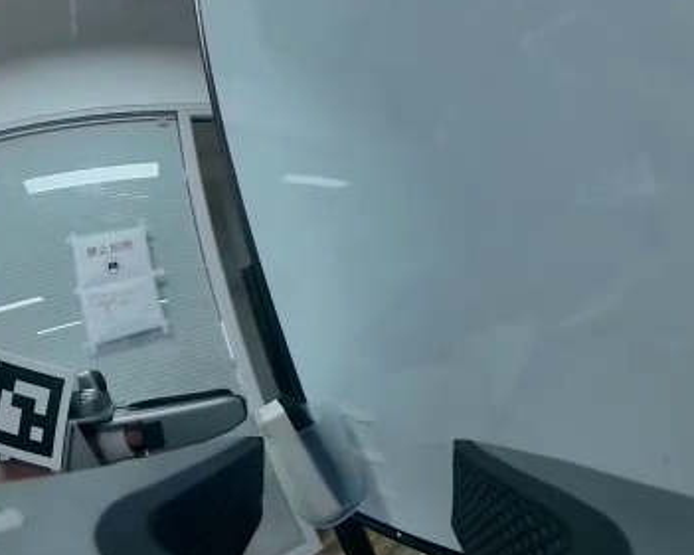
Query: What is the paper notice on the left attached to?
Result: The paper notice is taped onto a glass panel with blinds.
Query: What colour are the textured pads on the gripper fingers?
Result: The textured pads are black.
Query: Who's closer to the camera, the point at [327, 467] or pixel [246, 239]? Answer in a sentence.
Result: It looks like the point at [327, 467] is nearer.
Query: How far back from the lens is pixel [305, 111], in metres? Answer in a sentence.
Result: Its depth is about 0.229 metres.
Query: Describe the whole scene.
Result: A large whiteboard fills most of the view, with a glass panel and a taped paper notice to its left. Two dark textured gripper fingers reach in from the bottom. Part of a black and white square marker shows at the left edge.
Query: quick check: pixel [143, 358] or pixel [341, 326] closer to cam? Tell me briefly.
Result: pixel [341, 326]
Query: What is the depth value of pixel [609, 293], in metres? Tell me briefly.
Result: Maybe 0.101 metres.
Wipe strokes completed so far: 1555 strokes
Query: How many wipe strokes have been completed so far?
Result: 1555 strokes
